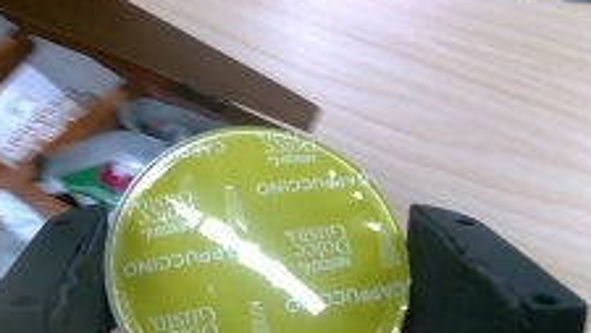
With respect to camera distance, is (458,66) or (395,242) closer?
(395,242)

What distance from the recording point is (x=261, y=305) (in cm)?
8.1

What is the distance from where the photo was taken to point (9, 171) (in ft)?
0.560

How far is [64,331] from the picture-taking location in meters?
0.066

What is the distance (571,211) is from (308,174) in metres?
0.174

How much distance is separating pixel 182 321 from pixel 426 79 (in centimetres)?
22.6

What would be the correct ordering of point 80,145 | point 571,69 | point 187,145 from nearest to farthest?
1. point 187,145
2. point 80,145
3. point 571,69

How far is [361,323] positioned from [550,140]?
20.2 centimetres

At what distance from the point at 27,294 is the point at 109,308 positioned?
2.1 cm

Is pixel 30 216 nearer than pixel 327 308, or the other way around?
pixel 327 308

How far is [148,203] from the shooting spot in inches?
3.38

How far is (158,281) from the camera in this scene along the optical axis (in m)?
0.081

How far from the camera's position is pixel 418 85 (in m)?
0.280

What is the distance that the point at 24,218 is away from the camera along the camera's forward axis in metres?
0.157

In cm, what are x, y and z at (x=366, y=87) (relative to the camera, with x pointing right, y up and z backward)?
(3.2, 3.6, -27.9)

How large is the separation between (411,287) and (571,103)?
21.3 cm

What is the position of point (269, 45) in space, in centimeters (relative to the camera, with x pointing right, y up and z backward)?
(-1.5, 6.2, -30.0)

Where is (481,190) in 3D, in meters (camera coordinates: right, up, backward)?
(0.072, -0.010, -0.237)

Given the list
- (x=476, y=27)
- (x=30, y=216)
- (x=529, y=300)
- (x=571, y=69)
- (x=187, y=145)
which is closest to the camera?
(x=529, y=300)

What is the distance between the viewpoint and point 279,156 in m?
0.091

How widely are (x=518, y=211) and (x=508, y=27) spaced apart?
0.392 ft

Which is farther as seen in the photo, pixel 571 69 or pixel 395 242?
pixel 571 69

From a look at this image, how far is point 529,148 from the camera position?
10.00 inches
